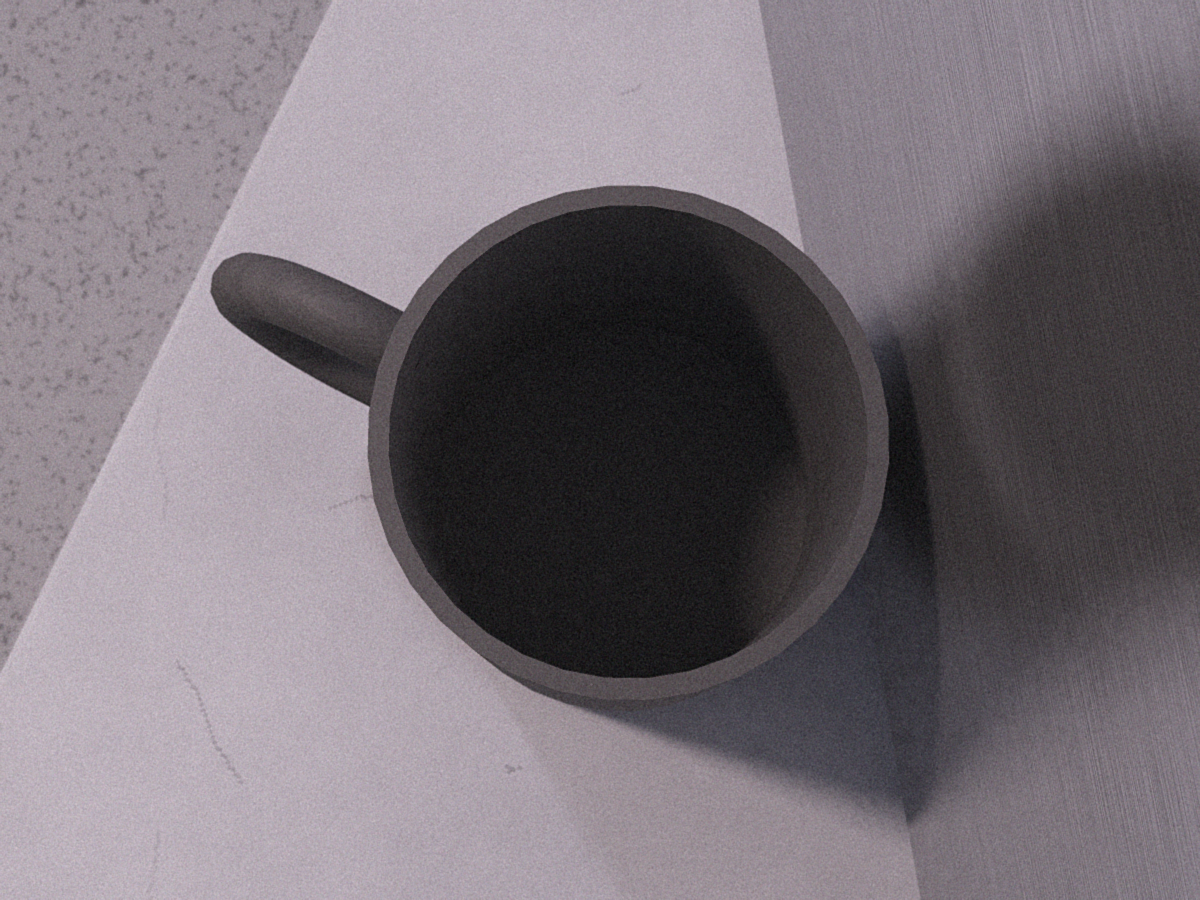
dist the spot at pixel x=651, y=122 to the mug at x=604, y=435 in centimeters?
6.2 cm
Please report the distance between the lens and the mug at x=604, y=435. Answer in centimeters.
34.9 cm
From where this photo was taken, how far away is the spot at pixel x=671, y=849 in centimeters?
34.2 cm
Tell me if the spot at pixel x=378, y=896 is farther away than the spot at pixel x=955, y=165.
yes
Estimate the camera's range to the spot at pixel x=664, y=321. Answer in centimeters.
34.4 cm
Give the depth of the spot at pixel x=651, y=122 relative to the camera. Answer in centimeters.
36.3 cm
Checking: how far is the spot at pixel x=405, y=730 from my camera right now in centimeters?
34.5 cm
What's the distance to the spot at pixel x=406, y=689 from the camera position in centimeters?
34.6 cm
